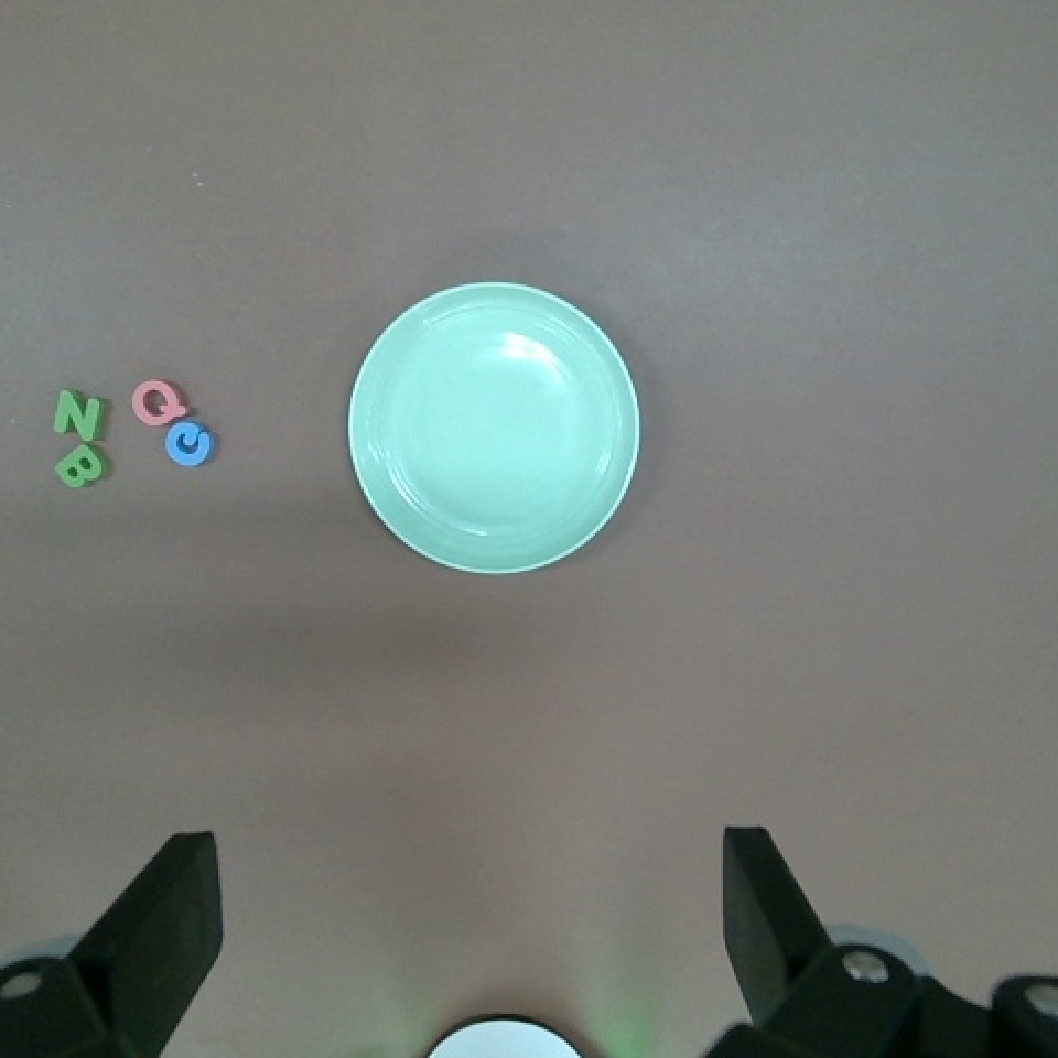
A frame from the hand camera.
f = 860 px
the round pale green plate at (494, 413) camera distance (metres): 0.601
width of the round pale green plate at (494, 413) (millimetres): 197
